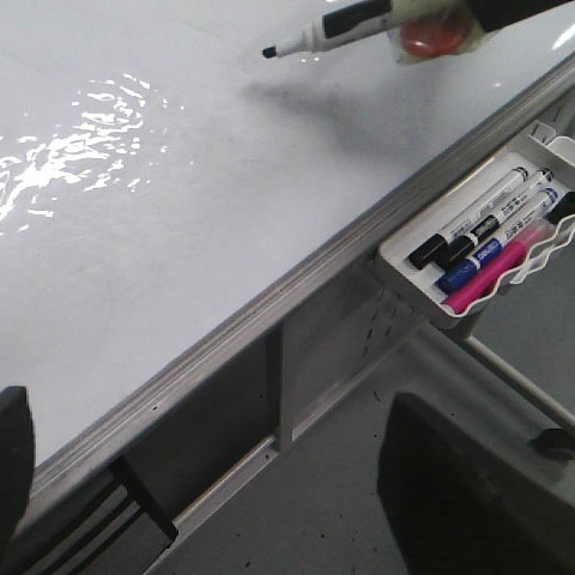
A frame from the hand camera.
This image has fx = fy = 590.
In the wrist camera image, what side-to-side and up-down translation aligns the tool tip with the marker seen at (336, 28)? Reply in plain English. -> Approximately 2.2 inches to the right and 3.0 inches up.
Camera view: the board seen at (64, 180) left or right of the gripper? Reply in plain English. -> Left.
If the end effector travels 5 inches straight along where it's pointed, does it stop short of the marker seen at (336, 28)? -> Yep.
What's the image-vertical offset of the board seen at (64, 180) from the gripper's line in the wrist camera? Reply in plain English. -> Looks like 0.6 inches up.
